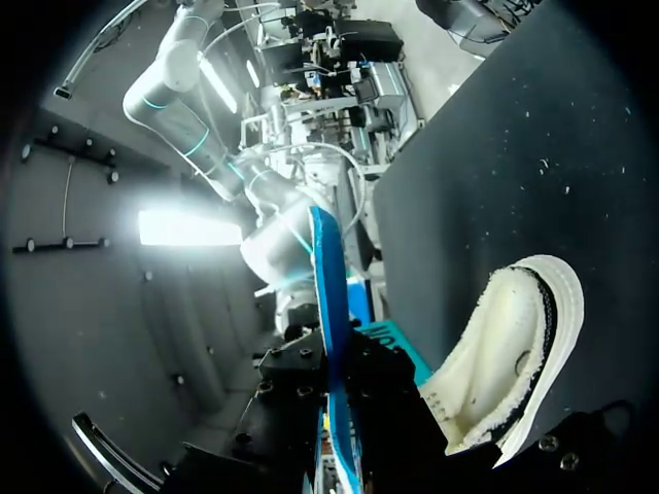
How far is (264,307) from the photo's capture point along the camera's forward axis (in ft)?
16.624

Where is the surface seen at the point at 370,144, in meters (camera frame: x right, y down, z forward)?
(0.508, -1.563, 2.851)

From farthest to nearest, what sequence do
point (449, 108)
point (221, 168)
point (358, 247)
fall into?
1. point (358, 247)
2. point (221, 168)
3. point (449, 108)

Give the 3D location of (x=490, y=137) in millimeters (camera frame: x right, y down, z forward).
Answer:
(134, -100, 132)

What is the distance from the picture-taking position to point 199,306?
2.979 m

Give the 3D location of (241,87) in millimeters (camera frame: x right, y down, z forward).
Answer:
(-2195, -3863, 3660)

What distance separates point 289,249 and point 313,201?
3.45 inches

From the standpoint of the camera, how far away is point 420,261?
14.10 inches

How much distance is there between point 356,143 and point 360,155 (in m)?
0.198

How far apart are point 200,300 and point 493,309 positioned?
380.9 centimetres

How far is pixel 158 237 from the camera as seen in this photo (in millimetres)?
1521

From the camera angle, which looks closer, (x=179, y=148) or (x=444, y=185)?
(x=444, y=185)

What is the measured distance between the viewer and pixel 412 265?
40.1 cm

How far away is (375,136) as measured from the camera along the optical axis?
274.3 centimetres

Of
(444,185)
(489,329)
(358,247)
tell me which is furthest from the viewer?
(358,247)

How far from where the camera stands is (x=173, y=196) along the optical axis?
227.4 centimetres

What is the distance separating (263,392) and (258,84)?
584.2cm

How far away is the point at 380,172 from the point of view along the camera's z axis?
4.090 ft

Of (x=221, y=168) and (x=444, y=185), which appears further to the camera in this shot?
(x=221, y=168)

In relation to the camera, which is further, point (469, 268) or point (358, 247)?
point (358, 247)

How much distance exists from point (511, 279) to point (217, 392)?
4.236 meters

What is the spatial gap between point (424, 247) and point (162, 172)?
305.9cm

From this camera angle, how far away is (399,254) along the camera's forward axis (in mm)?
483
